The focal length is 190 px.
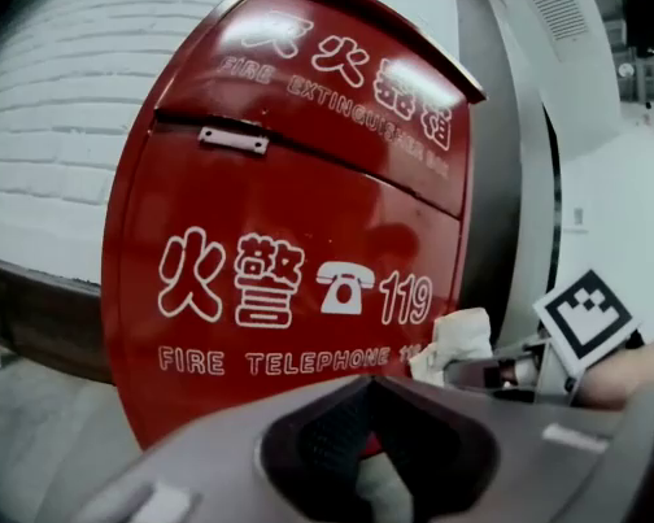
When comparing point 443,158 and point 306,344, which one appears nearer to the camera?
point 306,344

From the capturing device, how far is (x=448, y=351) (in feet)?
0.566

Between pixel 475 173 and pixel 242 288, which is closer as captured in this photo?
pixel 242 288

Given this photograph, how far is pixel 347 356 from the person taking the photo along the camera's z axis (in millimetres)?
152

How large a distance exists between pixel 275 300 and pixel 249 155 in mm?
99

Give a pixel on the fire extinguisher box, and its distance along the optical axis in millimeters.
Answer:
[291,210], 134 millimeters

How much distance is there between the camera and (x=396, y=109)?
0.508 ft

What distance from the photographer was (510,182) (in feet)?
0.961

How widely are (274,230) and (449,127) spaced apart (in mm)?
233

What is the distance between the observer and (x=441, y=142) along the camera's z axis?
179mm

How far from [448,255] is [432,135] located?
135 millimetres

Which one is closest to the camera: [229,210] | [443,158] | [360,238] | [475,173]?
[229,210]

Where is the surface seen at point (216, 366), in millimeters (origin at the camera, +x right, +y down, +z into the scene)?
(-79, 70, 119)

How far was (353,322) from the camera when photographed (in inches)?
6.03

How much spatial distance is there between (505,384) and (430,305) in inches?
4.28

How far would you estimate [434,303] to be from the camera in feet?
0.616

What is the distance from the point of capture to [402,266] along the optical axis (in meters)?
0.170

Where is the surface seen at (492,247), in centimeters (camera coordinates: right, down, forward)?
(34.0, -3.8, 31.9)
